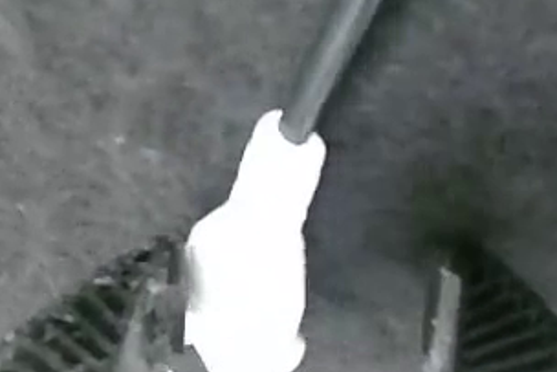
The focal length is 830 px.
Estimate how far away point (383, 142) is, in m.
0.107
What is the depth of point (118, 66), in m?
0.109
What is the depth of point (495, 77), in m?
0.096
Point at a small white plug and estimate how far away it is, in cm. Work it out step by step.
Position in the image: (246, 281)
Endpoints: (184, 254), (305, 266)
Span in pixels = √((305 - 184)² + (266 - 254)²) = 122 px
Real span ≈ 1.9 cm
Distance from the camera = focal length × real span / span in pixels = 830 × 1.9 / 122 = 12.9 cm
